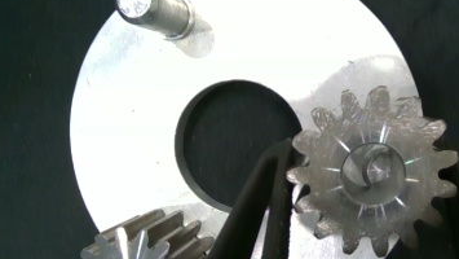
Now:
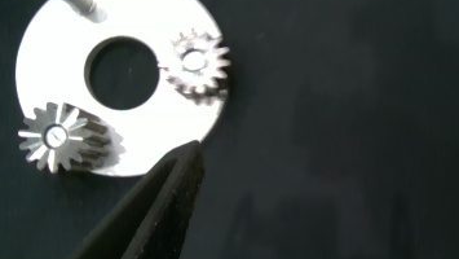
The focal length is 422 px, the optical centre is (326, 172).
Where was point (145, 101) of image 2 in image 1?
hidden
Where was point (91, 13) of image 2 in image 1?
[186, 35]
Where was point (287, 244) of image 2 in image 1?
out of view
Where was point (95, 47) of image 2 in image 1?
[192, 99]
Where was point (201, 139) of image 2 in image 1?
out of view
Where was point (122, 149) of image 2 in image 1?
out of view
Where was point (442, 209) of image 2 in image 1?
out of view
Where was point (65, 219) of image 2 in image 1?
out of view
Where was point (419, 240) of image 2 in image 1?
out of view
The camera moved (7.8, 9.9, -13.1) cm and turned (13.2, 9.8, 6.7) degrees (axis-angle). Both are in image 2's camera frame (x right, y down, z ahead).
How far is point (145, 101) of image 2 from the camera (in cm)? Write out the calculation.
In image 1: hidden, so can't triangulate
Depth by eye: about 28.4 cm
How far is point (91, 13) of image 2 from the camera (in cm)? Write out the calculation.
In image 1: (186, 35)
Lens distortion: small
Corrected for the turn = (186, 35) rotated by (-13.2, -9.8, -6.7) degrees = (98, 152)
Disparity in y = 152 - 13 = 139 px
Pixels from centre = 152 - 172 = -20 px
Depth = (focal length * move down - pixels from centre * move ahead) / disparity = (422 * 9.9 - (-20) * (-13.1)) / 139 = (4177.8 - 262) / 139 = 3915.8 / 139 = 28.2 cm
